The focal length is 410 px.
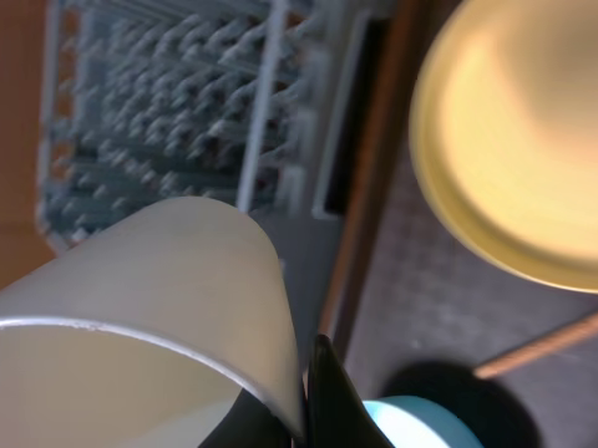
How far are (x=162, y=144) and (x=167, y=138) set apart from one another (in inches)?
0.56

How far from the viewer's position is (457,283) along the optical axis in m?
0.264

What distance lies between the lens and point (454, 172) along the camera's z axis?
0.258 metres

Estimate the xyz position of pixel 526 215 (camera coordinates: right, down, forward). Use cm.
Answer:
(13.1, -0.5, 23.4)

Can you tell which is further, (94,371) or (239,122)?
(239,122)

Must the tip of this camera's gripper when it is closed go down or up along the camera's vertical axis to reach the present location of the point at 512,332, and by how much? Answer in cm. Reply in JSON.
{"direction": "down", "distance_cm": 3.1}

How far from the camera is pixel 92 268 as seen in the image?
7.6 centimetres

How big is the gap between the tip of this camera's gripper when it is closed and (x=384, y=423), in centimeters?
19.1

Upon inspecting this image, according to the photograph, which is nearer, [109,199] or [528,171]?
[528,171]

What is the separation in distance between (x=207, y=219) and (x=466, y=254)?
0.654ft

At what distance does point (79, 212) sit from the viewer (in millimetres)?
617

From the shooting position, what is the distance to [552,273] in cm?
21.8

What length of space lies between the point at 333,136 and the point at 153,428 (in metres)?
0.230

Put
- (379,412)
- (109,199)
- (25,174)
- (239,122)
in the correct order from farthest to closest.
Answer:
(25,174) > (109,199) > (239,122) > (379,412)

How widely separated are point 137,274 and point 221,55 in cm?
38.6

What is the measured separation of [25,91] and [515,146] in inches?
30.35

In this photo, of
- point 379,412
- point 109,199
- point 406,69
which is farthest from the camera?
point 109,199

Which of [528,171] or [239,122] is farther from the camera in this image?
[239,122]

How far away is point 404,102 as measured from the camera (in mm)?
286

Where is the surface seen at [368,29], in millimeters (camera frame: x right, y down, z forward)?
(49, -138, 284)

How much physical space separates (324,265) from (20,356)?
253 mm

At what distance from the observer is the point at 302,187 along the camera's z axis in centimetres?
29.0

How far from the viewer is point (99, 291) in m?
0.068

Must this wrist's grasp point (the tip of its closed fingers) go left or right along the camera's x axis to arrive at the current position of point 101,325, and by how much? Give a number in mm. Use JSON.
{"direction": "left", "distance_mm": 29}

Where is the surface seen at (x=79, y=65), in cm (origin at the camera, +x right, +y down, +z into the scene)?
(-31.8, -23.0, 57.6)

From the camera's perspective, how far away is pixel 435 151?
0.261 m

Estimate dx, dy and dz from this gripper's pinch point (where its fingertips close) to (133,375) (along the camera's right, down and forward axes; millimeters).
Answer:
(-45, 9, 19)
